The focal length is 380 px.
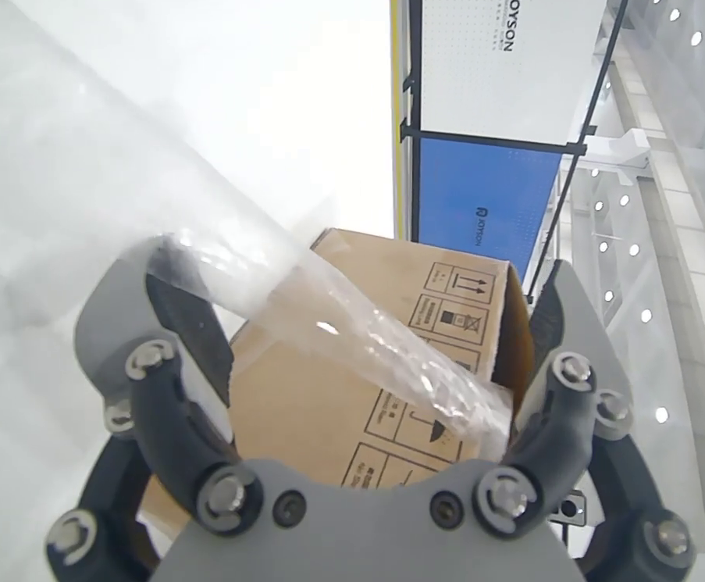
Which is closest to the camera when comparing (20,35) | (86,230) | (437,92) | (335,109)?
(20,35)

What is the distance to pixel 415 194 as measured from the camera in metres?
2.780

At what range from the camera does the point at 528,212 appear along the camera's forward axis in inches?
100.40

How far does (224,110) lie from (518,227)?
111.53 inches

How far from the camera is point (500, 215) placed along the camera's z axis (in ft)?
8.685

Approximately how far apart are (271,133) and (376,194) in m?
0.240

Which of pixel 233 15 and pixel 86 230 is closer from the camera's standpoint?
pixel 86 230

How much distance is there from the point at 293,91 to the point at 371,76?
0.143m

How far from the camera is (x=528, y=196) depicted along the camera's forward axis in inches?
96.22

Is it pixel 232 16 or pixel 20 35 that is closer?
pixel 20 35

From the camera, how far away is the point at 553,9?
1.613 m

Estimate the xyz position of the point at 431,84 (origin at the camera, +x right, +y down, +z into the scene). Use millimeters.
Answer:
(481, -1258, 2120)

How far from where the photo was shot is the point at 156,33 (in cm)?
14.6

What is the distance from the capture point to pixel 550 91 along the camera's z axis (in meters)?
1.911

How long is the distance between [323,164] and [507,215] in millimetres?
2626

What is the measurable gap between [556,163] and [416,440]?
2521 mm

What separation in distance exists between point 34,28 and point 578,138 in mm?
2555

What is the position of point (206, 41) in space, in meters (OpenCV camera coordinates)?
(-0.073, -0.122, 0.170)

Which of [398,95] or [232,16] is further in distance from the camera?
[398,95]

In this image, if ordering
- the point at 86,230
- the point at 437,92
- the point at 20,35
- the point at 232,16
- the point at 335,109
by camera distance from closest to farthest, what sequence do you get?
1. the point at 20,35
2. the point at 86,230
3. the point at 232,16
4. the point at 335,109
5. the point at 437,92

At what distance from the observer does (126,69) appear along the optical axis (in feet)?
0.460

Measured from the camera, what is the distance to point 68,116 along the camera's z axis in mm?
127

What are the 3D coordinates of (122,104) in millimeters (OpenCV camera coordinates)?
(-93, -75, 142)
